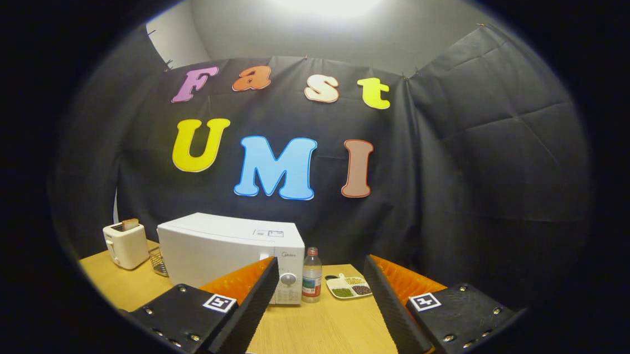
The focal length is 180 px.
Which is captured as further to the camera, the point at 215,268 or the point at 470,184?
the point at 470,184

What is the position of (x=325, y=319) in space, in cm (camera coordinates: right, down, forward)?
(2.0, 42.2, 33.1)

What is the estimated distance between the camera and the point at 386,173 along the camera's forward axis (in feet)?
2.664

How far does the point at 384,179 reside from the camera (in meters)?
0.810

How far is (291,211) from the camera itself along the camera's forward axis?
0.760 metres

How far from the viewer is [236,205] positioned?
0.742 metres

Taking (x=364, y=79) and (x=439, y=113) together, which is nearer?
(x=439, y=113)

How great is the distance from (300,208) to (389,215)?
41.2 cm

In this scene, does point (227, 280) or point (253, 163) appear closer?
point (227, 280)

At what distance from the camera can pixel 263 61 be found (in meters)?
0.877

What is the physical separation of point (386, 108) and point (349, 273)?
3.050 feet

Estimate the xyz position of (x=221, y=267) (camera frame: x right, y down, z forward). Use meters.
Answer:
(-0.233, 0.247, 0.348)

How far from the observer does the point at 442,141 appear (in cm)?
65.2

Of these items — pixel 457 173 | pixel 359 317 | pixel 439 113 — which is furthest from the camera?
pixel 439 113

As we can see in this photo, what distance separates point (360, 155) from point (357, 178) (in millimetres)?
124

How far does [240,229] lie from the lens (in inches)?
18.25

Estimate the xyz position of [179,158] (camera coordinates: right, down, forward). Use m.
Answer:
(-0.681, -0.116, 0.728)

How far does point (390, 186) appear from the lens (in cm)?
79.9

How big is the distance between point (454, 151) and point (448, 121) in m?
0.165

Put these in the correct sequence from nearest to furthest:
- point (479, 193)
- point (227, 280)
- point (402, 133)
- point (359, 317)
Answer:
1. point (227, 280)
2. point (359, 317)
3. point (479, 193)
4. point (402, 133)

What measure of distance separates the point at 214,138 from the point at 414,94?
1.105 m

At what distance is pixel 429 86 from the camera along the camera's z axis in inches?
28.05

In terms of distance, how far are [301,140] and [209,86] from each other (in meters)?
0.709
